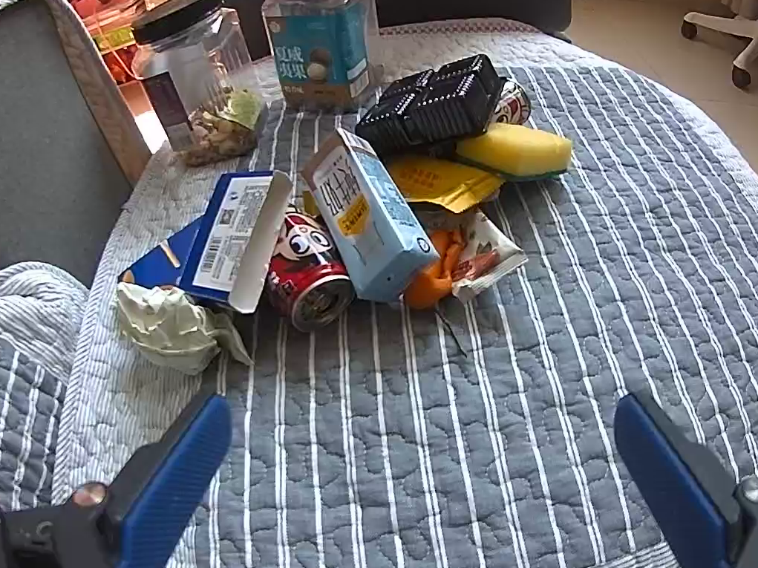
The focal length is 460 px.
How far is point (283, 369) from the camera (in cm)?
28.5
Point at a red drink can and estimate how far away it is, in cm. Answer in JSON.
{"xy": [307, 277], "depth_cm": 27.3}
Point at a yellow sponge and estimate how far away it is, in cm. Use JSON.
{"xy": [523, 151], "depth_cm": 31.9}
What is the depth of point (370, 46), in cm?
43.4
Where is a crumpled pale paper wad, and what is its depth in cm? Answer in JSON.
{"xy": [172, 325], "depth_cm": 24.4}
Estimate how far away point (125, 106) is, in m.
0.35
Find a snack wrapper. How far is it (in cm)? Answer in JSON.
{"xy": [485, 256], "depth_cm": 30.1}
